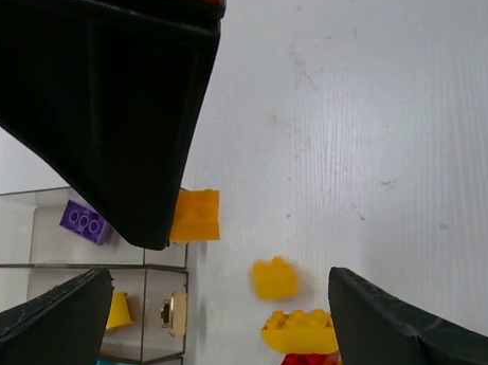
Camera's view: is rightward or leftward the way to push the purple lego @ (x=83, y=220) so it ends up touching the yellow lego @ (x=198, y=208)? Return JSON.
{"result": "rightward"}
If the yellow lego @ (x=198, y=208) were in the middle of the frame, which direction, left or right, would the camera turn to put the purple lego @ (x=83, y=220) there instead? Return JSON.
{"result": "left"}
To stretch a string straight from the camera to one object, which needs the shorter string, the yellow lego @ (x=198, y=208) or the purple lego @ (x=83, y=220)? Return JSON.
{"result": "the yellow lego"}
